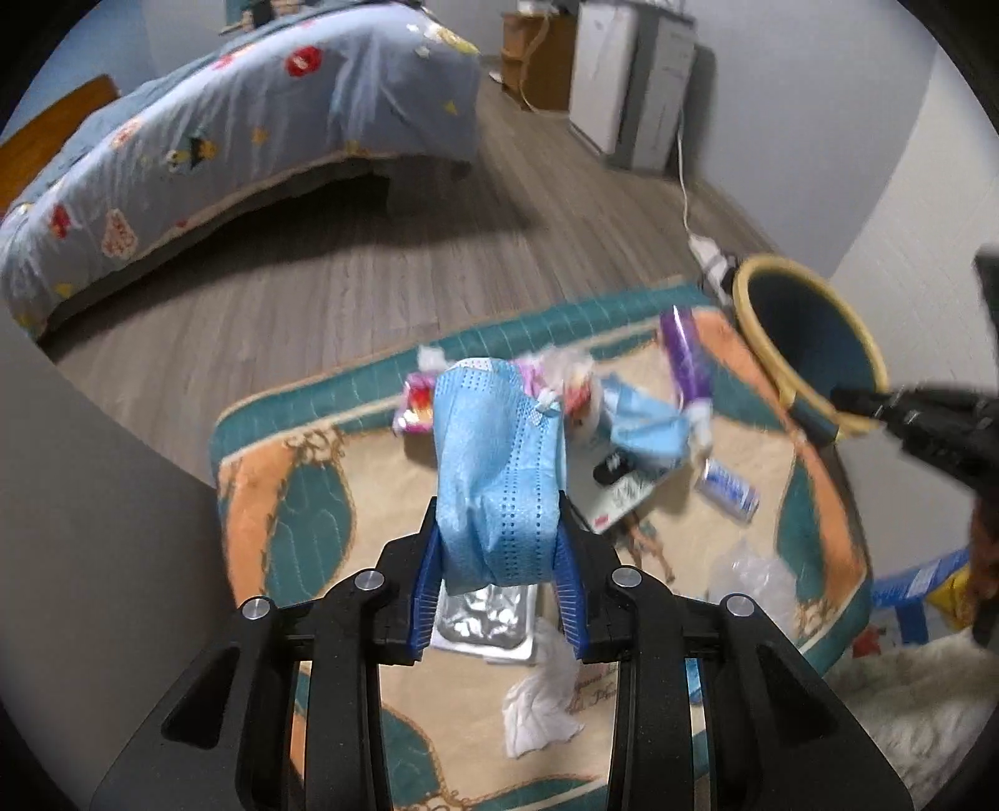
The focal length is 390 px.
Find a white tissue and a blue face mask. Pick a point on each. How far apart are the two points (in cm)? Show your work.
White tissue: at (536, 719), depth ≈ 18.3 cm
Blue face mask: at (501, 448), depth ≈ 12.5 cm
Difference across the image ≈ 18.2 cm
Depth difference = 18.3 - 12.5 = 5.8 cm
Straight-line distance = √(difference across the image² + depth difference²) = √(18.2² + 5.8²) = 19.1 cm
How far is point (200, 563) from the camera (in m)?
0.287
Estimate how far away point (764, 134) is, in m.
0.600
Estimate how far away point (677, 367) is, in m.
0.295
